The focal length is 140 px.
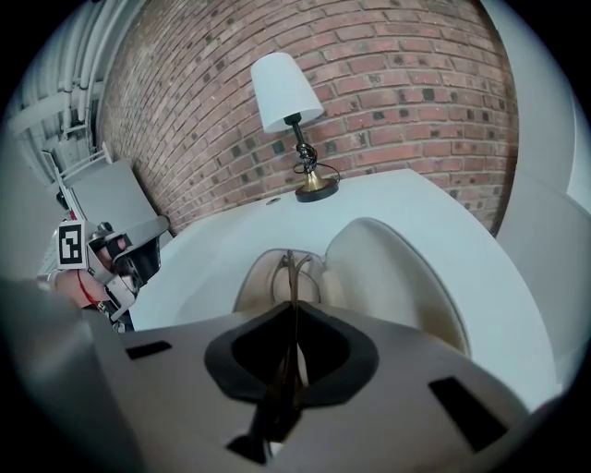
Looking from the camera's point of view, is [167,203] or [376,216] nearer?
[376,216]

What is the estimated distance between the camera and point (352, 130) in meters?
0.352

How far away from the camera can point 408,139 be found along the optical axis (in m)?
0.310

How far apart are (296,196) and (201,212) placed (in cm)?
68.6

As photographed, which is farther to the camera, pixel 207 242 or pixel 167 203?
pixel 167 203

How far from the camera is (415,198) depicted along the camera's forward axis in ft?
0.732

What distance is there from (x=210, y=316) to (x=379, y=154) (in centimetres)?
58.5

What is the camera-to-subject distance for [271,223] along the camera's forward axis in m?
0.353

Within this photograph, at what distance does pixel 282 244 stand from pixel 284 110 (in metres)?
0.278

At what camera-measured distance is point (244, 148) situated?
47.1 centimetres

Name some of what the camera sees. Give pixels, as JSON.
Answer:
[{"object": "thin dark-framed glasses", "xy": [293, 271]}, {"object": "open beige oval glasses case", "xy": [392, 278]}]

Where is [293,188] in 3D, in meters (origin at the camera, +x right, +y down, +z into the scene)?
(-0.009, -0.180, 0.529)

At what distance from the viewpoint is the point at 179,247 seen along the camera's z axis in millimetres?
523

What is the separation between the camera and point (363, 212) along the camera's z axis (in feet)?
0.809

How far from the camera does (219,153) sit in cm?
50.4

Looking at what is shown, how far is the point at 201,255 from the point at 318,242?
0.342 m

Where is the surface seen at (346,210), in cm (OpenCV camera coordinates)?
(10.6, -5.1, 27.5)

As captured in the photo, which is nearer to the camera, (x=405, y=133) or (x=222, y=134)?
(x=405, y=133)
